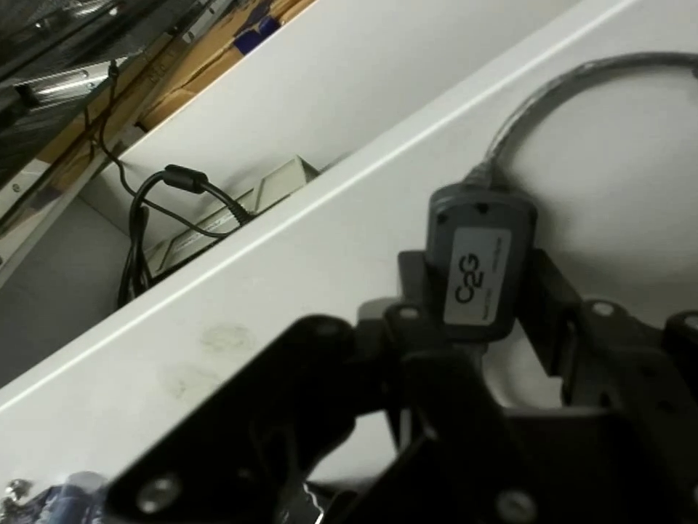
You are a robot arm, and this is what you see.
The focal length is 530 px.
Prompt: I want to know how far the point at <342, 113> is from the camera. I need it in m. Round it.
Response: Roughly 0.47m.

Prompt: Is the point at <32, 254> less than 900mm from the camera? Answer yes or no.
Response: Yes.

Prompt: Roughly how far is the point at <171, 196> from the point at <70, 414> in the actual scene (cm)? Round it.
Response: Roughly 30cm.

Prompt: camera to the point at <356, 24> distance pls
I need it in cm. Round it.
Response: Roughly 43cm.

